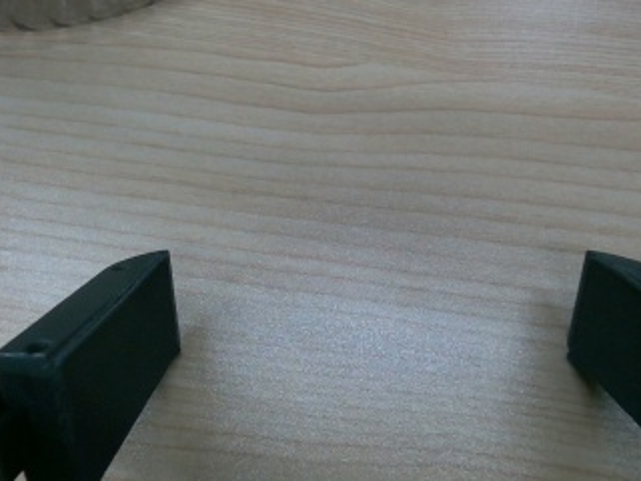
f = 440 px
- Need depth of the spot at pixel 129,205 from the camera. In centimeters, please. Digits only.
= 11.9
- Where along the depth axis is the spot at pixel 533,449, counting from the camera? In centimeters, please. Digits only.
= 9.1
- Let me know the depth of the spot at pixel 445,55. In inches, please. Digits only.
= 5.4
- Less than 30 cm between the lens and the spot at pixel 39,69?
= Yep.
